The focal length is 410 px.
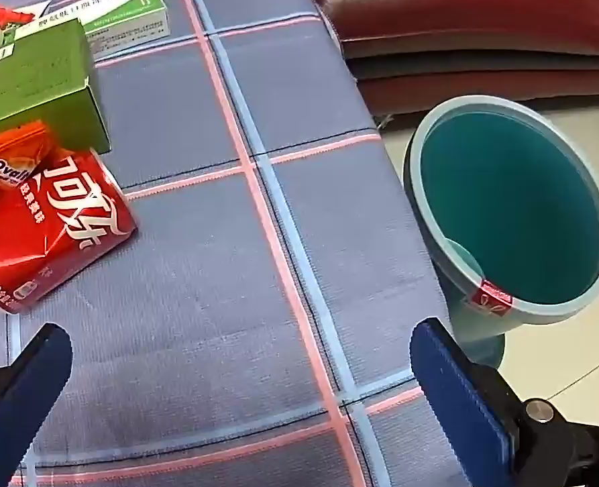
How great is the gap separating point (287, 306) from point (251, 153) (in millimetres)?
105

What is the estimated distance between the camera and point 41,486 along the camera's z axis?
0.156 meters

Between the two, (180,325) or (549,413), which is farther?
(180,325)

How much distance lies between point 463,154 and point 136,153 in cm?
34.8

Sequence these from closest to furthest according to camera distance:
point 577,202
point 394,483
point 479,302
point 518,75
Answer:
point 394,483, point 479,302, point 577,202, point 518,75

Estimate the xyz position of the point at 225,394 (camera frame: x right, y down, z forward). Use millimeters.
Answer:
(-35, 76, 194)

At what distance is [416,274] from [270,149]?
0.122 meters

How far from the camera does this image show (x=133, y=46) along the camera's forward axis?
0.314 meters

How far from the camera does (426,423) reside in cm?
19.3

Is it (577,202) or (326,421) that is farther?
(577,202)

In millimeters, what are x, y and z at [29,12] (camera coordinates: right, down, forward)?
(-306, -267, 345)

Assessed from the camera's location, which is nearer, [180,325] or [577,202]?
[180,325]

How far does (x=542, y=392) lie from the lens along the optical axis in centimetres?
66.7

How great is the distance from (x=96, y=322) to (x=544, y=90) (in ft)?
3.380

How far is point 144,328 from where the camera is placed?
0.673ft

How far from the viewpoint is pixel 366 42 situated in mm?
569

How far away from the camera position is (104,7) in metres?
0.293

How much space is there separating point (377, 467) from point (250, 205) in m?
0.164

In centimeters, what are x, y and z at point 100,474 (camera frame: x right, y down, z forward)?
(-9.4, 11.9, 16.6)

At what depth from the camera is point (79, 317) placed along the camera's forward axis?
20.4 cm

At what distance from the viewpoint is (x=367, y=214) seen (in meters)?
0.248

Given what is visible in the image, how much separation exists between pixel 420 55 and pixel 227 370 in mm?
645

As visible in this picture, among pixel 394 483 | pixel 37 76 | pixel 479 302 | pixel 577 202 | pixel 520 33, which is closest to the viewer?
pixel 394 483
